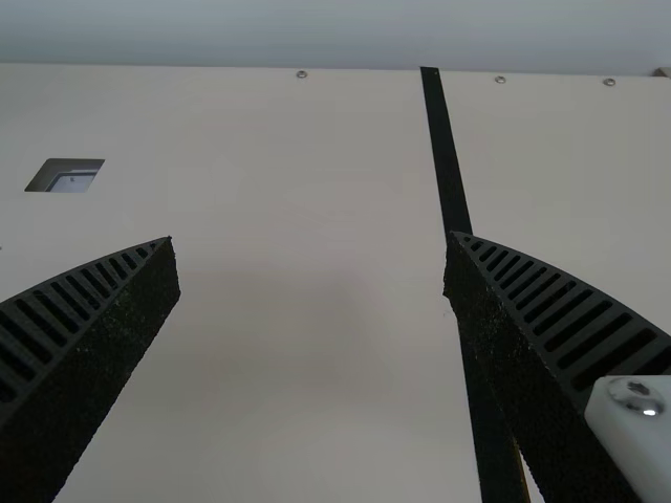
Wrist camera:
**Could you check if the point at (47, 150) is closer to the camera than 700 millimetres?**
Yep

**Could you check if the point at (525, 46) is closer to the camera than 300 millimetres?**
Nope

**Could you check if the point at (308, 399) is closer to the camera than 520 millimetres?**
Yep

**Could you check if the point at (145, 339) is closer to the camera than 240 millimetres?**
Yep

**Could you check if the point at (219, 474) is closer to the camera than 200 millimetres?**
Nope

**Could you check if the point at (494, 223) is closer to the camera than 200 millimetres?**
Nope

